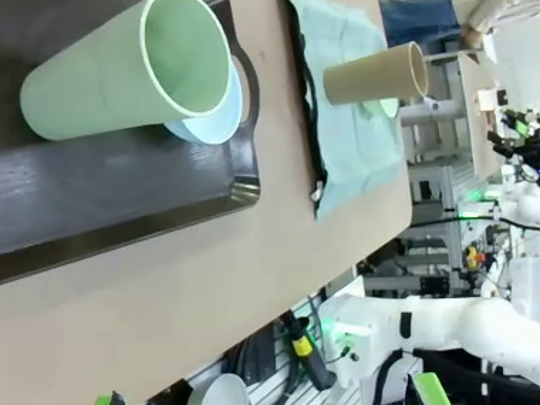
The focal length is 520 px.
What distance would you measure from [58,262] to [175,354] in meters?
0.19

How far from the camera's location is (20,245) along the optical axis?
1.224 feet

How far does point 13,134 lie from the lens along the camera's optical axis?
14.67 inches

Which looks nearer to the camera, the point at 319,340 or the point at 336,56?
the point at 336,56

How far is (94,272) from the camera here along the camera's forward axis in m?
0.44

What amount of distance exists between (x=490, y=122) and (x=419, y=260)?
0.90m

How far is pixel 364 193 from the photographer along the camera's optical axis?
0.97 meters

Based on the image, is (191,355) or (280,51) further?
(280,51)

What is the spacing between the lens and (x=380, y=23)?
114.8 cm

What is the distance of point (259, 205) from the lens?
667mm

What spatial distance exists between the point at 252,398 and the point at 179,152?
518 mm

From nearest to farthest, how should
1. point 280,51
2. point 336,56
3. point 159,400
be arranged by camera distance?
point 159,400 → point 280,51 → point 336,56

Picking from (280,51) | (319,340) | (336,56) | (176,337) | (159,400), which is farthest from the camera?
(319,340)

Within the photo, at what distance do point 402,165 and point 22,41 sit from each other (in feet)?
3.13

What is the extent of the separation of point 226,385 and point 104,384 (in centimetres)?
31.6

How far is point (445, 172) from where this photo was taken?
2.50m

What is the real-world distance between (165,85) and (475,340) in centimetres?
84.0

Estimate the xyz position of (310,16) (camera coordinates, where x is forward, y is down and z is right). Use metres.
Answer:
(0.790, -0.297, 0.068)

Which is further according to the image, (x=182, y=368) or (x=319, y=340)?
(x=319, y=340)

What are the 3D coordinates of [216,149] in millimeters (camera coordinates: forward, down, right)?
(594, -61, -61)

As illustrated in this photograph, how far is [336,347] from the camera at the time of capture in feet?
3.58

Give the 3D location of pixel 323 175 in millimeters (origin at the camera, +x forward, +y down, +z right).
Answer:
(796, -42, 83)

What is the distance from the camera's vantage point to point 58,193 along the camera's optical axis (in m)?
0.41
